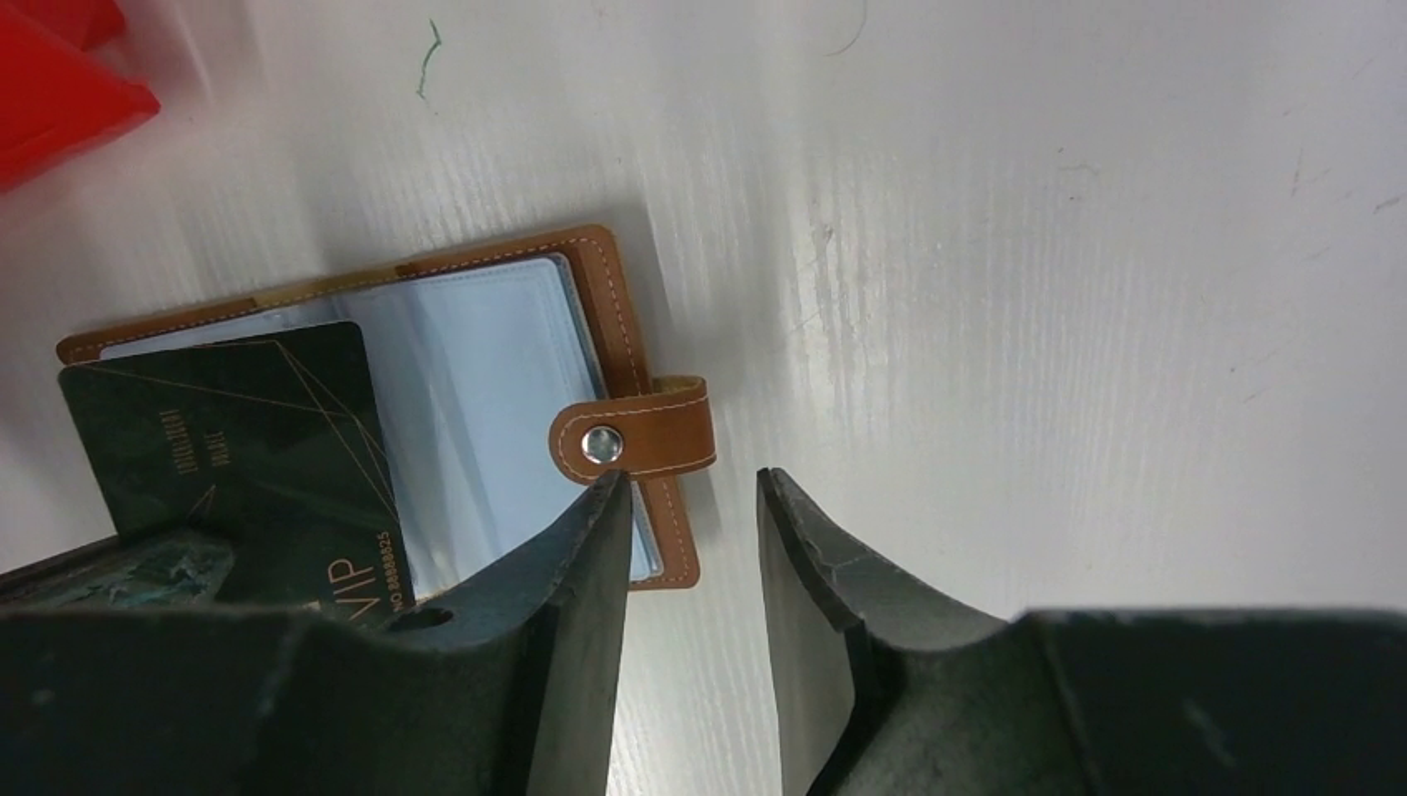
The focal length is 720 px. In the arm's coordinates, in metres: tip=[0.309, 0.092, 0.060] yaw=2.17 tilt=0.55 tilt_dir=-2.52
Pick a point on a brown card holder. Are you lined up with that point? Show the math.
Brown card holder: at (652, 410)
Where the gripper would land: (695, 436)
Error right in the picture ≈ -0.010 m
Error up in the picture ≈ 0.007 m
Picture right, in the arm's axes = (cos(yaw), sin(yaw)) = (cos(2.17), sin(2.17)) = (-0.564, 0.826)
Picture up, in the arm's axes = (-sin(yaw), cos(yaw)) = (-0.826, -0.564)
Move = error right × picture right + error up × picture up = -0.010 × (-0.564, 0.826) + 0.007 × (-0.826, -0.564) = (0.000, -0.012) m
Goal = tip + move = (0.309, 0.092) + (0.000, -0.012) = (0.309, 0.080) m
Distance to move = √(0.000² + (-0.012)²) = 0.012 m
Lined up (within 0.02 m)? 0.012 < 0.02, so yes
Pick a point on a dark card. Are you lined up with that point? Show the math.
Dark card: at (226, 427)
Where the gripper would land: (695, 436)
Error right in the picture ≈ -0.108 m
Error up in the picture ≈ 0.006 m
Picture right, in the arm's axes = (cos(yaw), sin(yaw)) = (cos(2.17), sin(2.17)) = (-0.564, 0.826)
Picture up, in the arm's axes = (-sin(yaw), cos(yaw)) = (-0.826, -0.564)
Move = error right × picture right + error up × picture up = -0.108 × (-0.564, 0.826) + 0.006 × (-0.826, -0.564) = (0.056, -0.093) m
Goal = tip + move = (0.309, 0.092) + (0.056, -0.093) = (0.365, -0.001) m
Distance to move = √(0.056² + (-0.093)²) = 0.109 m
Lined up (within 0.02 m)? 0.109 ≥ 0.02, so no
